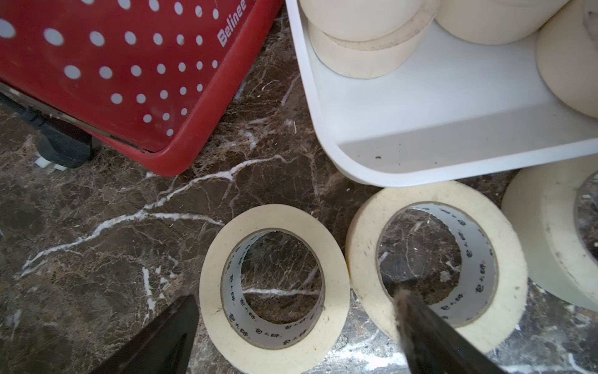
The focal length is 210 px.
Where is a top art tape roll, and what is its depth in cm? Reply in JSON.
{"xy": [260, 346], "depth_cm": 15.2}
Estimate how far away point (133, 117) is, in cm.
14.5
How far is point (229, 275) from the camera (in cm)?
17.3
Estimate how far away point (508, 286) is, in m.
0.139
